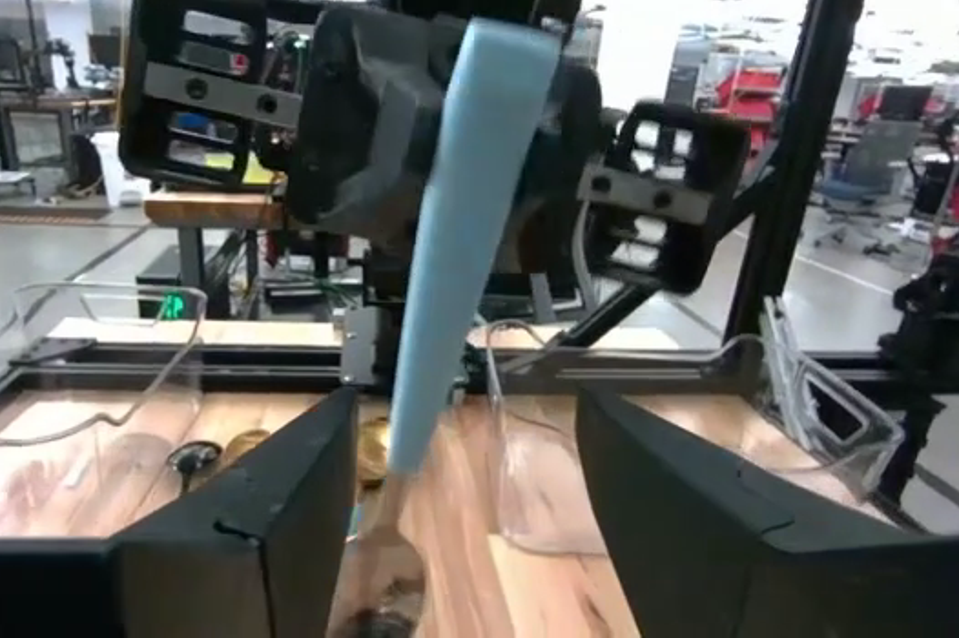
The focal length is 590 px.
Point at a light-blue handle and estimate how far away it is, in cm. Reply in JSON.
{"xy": [507, 62], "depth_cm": 9.1}
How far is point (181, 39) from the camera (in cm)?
16.7
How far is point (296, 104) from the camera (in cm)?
16.2
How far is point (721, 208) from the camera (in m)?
0.187
